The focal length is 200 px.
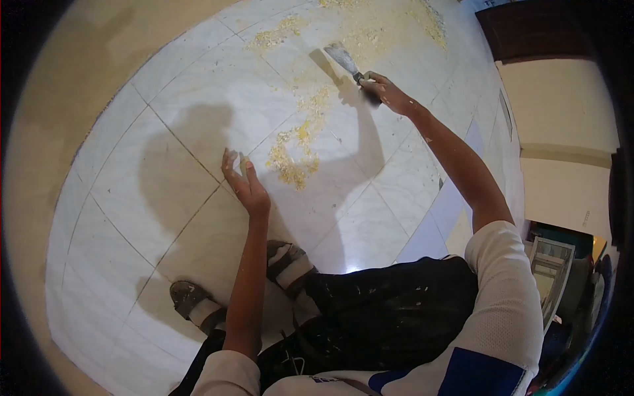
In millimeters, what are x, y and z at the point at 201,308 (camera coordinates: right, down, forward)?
(-300, 287, 420)

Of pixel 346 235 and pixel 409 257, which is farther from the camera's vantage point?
pixel 409 257

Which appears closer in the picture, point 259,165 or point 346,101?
point 259,165

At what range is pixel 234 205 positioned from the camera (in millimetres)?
451

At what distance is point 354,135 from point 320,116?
11.8cm

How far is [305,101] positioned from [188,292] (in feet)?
1.932

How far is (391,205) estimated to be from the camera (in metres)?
0.647

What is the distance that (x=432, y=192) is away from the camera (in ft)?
2.391

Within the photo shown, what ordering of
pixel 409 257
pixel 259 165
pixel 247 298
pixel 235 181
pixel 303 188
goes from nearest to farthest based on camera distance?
pixel 247 298 < pixel 235 181 < pixel 259 165 < pixel 303 188 < pixel 409 257

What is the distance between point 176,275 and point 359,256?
536 mm

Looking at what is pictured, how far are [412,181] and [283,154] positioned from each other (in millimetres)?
471

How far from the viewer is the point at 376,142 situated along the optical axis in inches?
23.36

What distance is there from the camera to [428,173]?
70.8 centimetres

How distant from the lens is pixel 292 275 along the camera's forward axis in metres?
0.488

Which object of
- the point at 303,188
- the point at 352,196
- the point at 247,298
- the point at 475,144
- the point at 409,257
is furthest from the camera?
the point at 475,144

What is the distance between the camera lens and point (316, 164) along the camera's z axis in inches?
20.81

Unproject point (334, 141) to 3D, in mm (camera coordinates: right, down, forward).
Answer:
(54, -159, 539)

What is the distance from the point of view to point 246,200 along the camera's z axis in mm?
396

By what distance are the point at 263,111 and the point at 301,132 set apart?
11.2cm

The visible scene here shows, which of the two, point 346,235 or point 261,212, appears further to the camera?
point 346,235

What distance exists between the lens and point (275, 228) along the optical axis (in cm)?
51.0

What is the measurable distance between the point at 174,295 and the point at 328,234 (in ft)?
1.523

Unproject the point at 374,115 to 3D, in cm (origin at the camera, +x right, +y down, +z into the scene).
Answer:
(18.7, -26.4, 58.1)
